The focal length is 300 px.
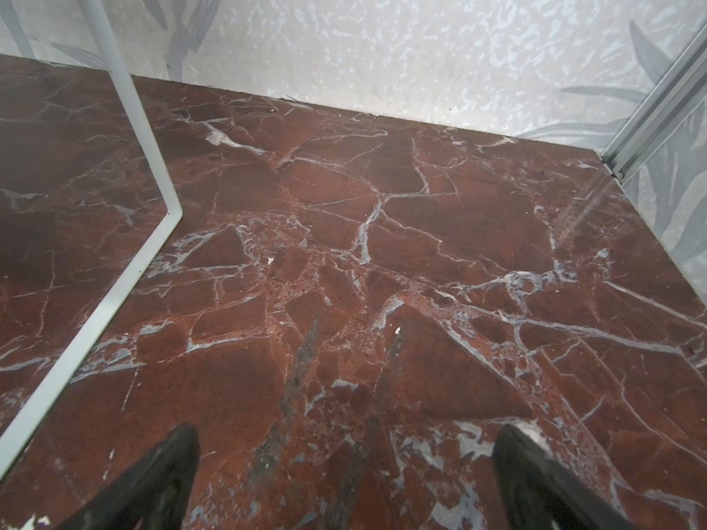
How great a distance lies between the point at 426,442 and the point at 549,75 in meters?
0.41

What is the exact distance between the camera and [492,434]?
167 millimetres

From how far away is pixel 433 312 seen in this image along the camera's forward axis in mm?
210

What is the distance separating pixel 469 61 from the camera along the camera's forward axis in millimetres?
366

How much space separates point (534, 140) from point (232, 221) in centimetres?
37.2

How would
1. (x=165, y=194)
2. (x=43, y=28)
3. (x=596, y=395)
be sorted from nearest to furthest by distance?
(x=596, y=395) → (x=165, y=194) → (x=43, y=28)

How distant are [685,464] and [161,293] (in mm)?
322

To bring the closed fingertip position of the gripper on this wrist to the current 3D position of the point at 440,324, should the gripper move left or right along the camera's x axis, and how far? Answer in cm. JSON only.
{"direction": "right", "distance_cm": 6.4}

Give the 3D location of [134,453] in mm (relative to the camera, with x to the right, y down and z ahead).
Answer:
(-106, 85, 139)

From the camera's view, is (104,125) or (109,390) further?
(104,125)

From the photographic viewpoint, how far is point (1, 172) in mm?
238

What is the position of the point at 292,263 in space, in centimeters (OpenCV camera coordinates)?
(-4.6, -0.1, 22.0)

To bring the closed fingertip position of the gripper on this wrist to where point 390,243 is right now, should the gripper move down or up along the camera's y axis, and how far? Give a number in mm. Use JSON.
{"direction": "up", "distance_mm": 68}

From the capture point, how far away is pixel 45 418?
14.1 centimetres

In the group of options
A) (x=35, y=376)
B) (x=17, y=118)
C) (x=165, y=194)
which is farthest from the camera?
(x=17, y=118)

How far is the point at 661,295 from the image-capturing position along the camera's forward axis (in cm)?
24.9

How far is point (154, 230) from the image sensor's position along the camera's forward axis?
220 millimetres

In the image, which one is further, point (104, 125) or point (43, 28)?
point (43, 28)

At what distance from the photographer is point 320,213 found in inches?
10.05

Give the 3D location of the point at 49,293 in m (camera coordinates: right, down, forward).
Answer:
(-0.192, 0.017, 0.181)

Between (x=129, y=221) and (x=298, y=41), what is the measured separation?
28.3cm

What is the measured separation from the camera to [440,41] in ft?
1.16

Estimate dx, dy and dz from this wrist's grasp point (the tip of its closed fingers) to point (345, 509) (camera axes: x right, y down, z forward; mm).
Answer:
(1, 56, 44)

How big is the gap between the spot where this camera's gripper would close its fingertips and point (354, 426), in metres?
0.07

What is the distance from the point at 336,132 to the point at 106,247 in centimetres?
24.2

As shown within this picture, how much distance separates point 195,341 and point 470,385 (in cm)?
16.7
